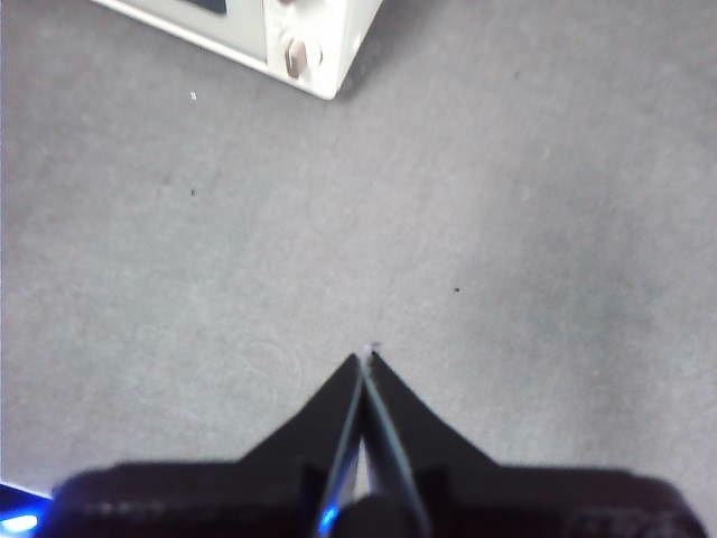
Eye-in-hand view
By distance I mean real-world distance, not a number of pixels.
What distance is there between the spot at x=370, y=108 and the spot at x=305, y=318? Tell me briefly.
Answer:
Close to 21.6 cm.
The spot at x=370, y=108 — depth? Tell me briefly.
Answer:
49.3 cm.
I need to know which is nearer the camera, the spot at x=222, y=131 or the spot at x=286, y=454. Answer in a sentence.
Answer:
The spot at x=286, y=454 is closer.
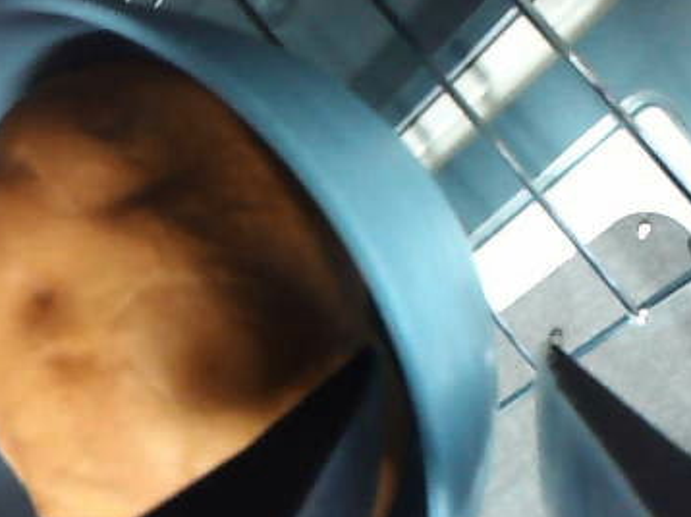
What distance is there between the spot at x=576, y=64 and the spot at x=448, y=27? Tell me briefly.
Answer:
Close to 3.4 cm.
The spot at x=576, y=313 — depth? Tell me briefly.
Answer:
24.3 cm.
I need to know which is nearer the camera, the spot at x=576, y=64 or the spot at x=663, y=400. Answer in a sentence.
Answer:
The spot at x=576, y=64 is closer.
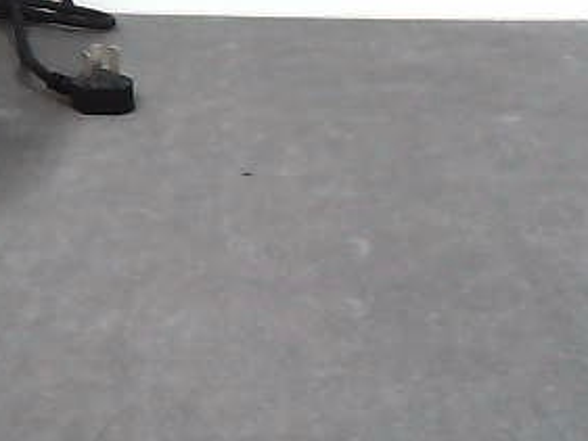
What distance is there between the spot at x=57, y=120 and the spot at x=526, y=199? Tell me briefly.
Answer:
Close to 26.5 cm.
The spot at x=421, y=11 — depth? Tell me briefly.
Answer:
76.9 cm.
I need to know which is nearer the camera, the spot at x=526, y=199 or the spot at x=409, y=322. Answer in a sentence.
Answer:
The spot at x=409, y=322 is closer.
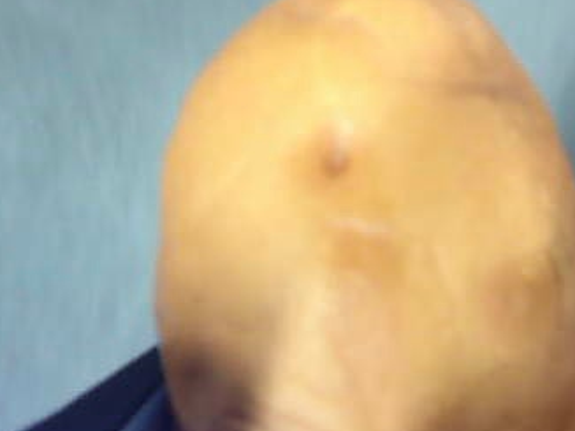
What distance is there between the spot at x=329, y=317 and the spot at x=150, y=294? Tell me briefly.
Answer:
Close to 23.7 cm.
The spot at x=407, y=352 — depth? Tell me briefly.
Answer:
7.9 cm.
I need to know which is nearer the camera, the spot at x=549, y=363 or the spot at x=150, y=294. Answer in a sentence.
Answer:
The spot at x=549, y=363 is closer.
